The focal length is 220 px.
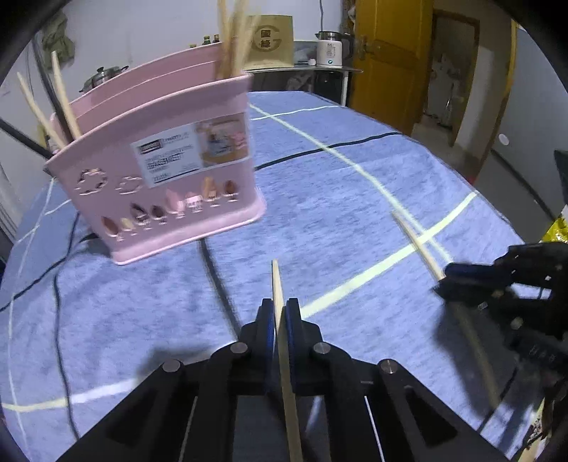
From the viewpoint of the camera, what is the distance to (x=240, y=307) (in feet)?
0.438

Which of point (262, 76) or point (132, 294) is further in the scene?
point (262, 76)

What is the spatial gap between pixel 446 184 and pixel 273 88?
1425mm

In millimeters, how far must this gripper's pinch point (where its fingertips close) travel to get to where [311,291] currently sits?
23

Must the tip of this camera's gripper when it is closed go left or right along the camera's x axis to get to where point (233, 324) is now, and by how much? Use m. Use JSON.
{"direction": "left", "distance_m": 0.030}

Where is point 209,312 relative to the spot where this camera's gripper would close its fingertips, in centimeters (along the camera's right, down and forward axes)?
(-4.6, 0.6, 0.1)

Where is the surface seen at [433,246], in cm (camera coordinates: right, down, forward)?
(13.5, -0.2, 16.0)

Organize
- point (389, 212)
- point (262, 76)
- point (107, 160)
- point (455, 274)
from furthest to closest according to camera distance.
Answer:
1. point (262, 76)
2. point (389, 212)
3. point (455, 274)
4. point (107, 160)

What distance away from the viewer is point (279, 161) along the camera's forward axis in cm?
23.3

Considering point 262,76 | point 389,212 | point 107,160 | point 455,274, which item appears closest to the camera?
point 107,160

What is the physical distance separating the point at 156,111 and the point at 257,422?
182 millimetres

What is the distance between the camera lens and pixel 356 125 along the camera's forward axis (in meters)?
0.306

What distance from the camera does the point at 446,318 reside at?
12.1 cm

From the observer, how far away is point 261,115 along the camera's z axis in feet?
1.096

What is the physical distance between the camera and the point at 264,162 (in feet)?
0.762

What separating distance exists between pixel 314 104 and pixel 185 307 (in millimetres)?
443

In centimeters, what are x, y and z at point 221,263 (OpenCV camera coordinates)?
(-4.3, 1.0, 15.3)

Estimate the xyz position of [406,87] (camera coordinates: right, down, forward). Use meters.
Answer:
(0.988, -1.280, 1.158)

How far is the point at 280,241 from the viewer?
0.539 ft

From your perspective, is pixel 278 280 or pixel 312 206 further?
pixel 312 206

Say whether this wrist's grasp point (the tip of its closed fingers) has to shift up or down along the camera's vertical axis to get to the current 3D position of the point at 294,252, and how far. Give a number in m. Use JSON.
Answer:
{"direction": "up", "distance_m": 0.032}

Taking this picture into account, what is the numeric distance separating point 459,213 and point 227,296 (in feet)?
0.831

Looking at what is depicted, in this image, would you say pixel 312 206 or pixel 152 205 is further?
pixel 312 206

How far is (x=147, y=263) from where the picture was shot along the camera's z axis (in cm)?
15.2

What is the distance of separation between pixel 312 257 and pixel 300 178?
94 millimetres

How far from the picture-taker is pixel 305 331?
9.1cm
